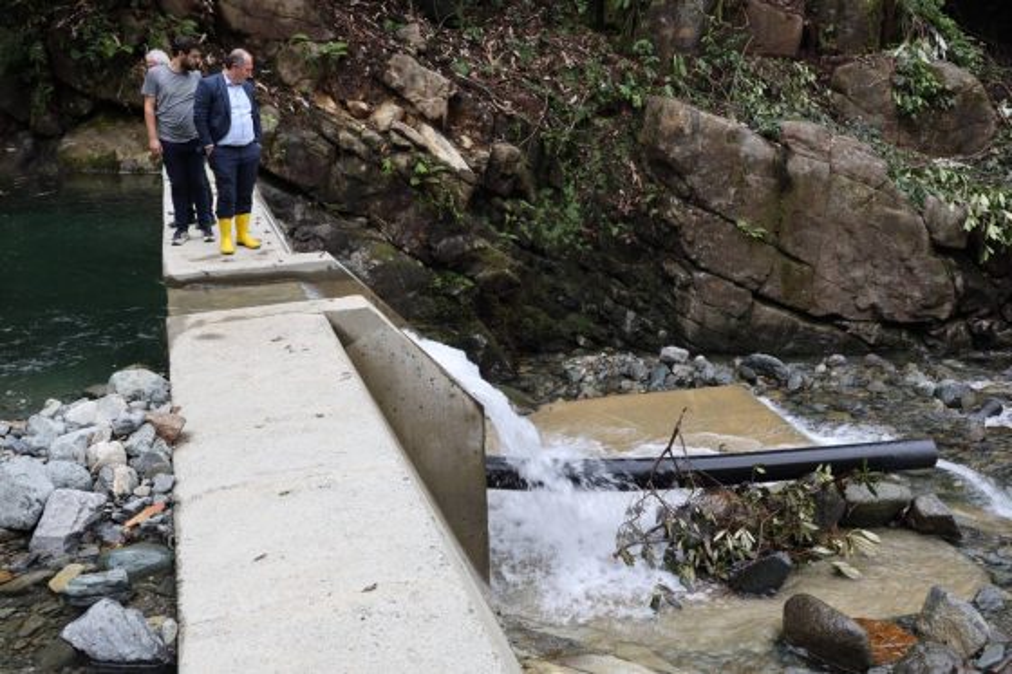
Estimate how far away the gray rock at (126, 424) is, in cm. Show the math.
Edge pixels: (112, 432), (144, 414)
Physical span ≈ 20.9 cm
Span in pixels = √((144 − 112)² + (432 − 414)²) = 37 px
Focal length ≈ 920 px
Distance = focal length × physical span ÷ span in pixels = 920 × 20.9 ÷ 37 = 519.7 cm
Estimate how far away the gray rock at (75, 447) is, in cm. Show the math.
Edge pixels: (49, 460), (96, 427)
Physical span ≈ 31.2 cm
Span in pixels = √((96 − 49)² + (460 − 427)²) = 57 px
Distance = focal length × physical span ÷ span in pixels = 920 × 31.2 ÷ 57 = 503.6 cm
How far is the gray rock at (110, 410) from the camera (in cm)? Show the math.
Edge pixels: (97, 408), (128, 408)
Physical span ≈ 19.4 cm
Span in pixels = 128 − 97 = 31 px
Distance = focal length × physical span ÷ span in pixels = 920 × 19.4 ÷ 31 = 575.7 cm
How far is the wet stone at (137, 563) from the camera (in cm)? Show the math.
Edge pixels: (101, 567), (171, 550)
Physical span ≈ 31.6 cm
Span in pixels = √((171 − 101)² + (567 − 550)²) = 72 px
Distance = focal length × physical span ÷ span in pixels = 920 × 31.6 ÷ 72 = 403.8 cm
